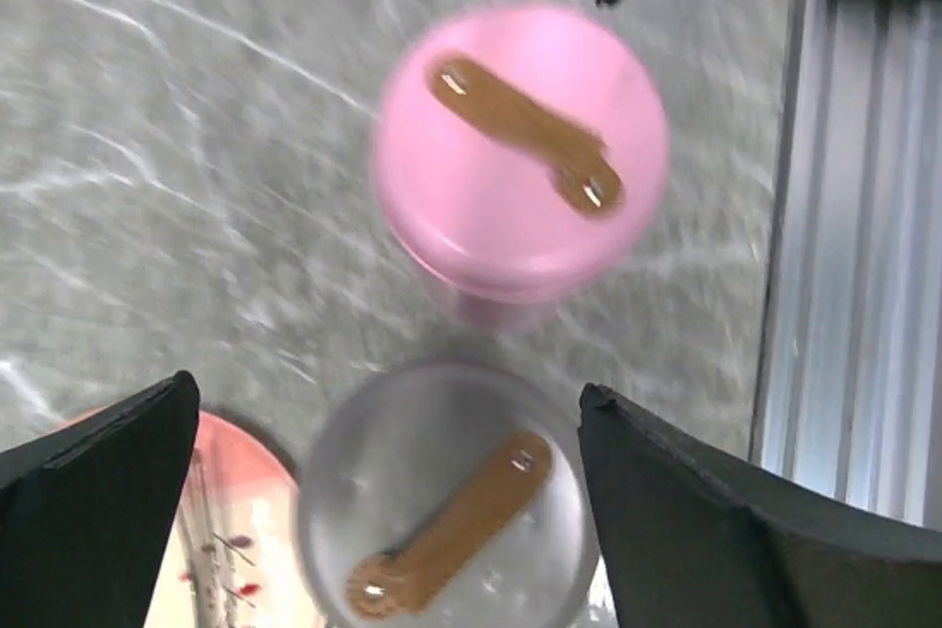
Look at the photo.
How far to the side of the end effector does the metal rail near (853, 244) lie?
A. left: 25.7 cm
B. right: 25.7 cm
B
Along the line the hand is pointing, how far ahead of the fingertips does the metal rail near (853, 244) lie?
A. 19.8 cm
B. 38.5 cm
A
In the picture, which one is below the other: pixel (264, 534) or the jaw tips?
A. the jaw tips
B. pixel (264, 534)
B
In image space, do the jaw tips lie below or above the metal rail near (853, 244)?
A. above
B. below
B
